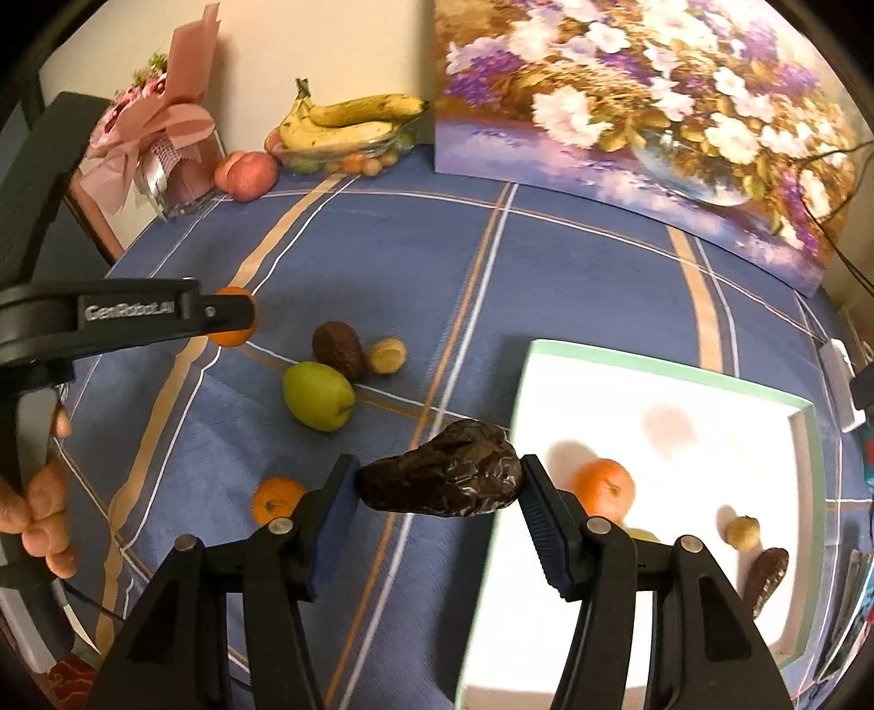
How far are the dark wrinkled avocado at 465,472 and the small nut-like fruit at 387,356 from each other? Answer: Approximately 5.2 inches
